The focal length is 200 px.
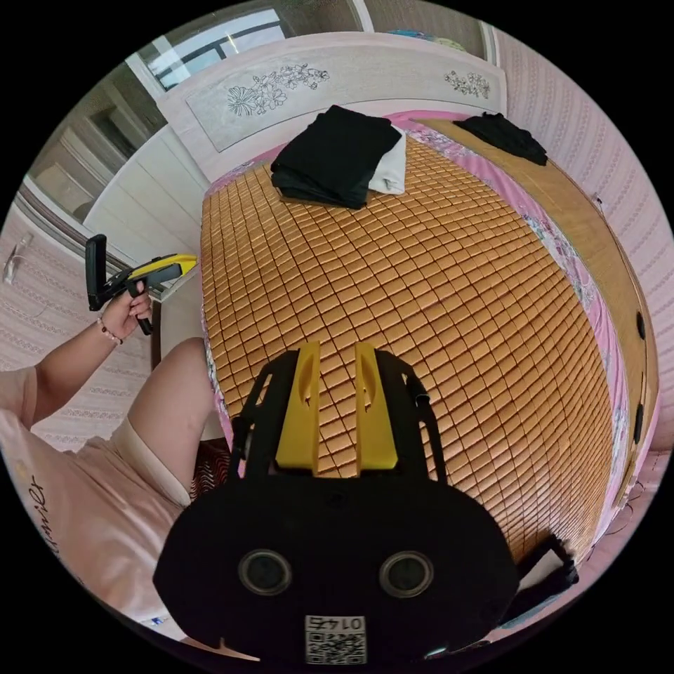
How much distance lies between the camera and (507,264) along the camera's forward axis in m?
0.291

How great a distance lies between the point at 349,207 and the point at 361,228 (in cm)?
7.1

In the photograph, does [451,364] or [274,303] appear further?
[274,303]

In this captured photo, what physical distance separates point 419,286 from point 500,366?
19.2 centimetres

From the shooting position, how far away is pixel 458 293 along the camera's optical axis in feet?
0.972

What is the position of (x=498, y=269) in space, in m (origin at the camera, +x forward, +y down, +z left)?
(0.292, -0.145, -0.313)

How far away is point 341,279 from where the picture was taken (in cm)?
33.5

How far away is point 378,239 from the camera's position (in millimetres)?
344

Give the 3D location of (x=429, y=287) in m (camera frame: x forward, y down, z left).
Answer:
(0.305, -0.097, -0.154)

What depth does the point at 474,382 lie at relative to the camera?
10.16 inches

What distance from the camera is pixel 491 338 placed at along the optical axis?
269mm

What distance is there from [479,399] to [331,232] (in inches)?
16.05

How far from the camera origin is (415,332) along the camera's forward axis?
293 millimetres

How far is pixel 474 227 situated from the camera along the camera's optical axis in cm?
31.9

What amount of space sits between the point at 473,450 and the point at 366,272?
34.0 cm

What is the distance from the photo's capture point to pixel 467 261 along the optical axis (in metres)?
0.305

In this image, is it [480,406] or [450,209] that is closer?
[480,406]

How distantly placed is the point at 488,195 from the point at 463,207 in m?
0.132

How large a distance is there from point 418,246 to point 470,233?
134mm

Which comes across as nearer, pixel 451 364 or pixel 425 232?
pixel 451 364

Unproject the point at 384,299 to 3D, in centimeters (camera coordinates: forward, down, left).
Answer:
(31.4, -7.4, -7.6)
